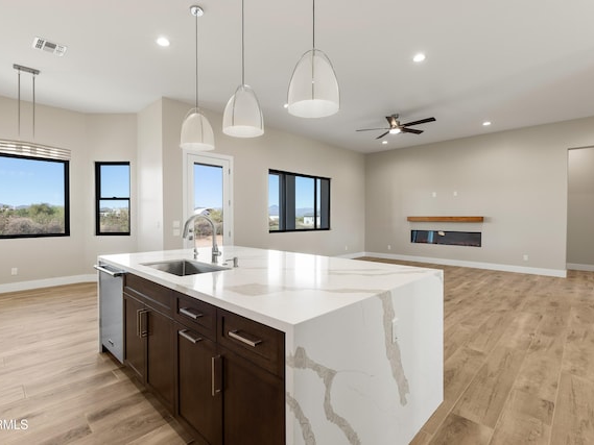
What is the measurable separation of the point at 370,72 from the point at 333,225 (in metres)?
4.60

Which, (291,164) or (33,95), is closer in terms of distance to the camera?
(33,95)

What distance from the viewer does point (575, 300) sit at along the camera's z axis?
178 inches

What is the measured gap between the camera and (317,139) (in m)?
7.46

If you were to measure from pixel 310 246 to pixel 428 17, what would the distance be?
5.32m

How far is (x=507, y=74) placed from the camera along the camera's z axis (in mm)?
4093

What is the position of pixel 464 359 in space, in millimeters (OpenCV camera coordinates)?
(1440, 1183, 2675)

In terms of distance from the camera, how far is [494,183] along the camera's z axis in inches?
276

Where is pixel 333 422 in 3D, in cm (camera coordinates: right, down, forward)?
(14, 76, 116)

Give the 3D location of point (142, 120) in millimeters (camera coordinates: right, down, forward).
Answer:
(-2706, -1787, 5216)

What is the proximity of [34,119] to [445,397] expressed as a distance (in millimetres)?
6528

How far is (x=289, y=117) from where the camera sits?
18.8ft

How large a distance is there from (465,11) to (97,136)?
18.7ft

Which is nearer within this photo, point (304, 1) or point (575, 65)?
point (304, 1)

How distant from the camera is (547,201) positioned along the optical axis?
6345 mm

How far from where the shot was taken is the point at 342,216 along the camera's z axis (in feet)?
27.6

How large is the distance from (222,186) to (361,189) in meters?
4.90

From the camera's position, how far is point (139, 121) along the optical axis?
17.5ft

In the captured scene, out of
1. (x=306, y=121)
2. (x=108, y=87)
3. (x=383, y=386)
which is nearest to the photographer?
(x=383, y=386)

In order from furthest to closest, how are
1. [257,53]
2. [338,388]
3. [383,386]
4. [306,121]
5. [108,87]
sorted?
1. [306,121]
2. [108,87]
3. [257,53]
4. [383,386]
5. [338,388]

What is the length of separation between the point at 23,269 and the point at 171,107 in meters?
3.52

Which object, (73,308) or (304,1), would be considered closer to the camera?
(304,1)

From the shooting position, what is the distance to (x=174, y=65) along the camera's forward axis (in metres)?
3.70
